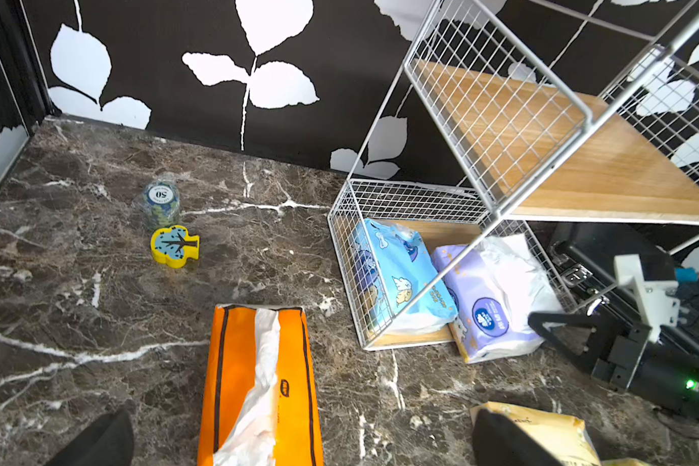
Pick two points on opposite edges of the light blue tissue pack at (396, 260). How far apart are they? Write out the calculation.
Physical span ≈ 14.8 cm
Edge pixels: (387, 222), (415, 333)
Apparent span = √((415 − 387)² + (333 − 222)²) = 114 px
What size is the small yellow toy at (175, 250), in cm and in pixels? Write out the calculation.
Physical span ≈ 5.2 cm
Edge pixels: (175, 225), (175, 268)
Apparent span = 268 − 225 = 43 px
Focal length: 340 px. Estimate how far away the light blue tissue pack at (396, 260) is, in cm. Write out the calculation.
Distance = focal length × physical span ÷ apparent span = 340 × 14.8 ÷ 114 = 44.1 cm
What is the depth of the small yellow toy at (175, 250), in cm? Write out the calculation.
Distance = focal length × physical span ÷ apparent span = 340 × 5.2 ÷ 43 = 41.1 cm
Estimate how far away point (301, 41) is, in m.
0.462
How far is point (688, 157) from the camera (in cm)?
66.5
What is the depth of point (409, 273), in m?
0.433
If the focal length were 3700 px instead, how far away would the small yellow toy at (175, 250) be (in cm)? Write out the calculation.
Distance = focal length × physical span ÷ apparent span = 3700 × 5.2 ÷ 43 = 447.4 cm
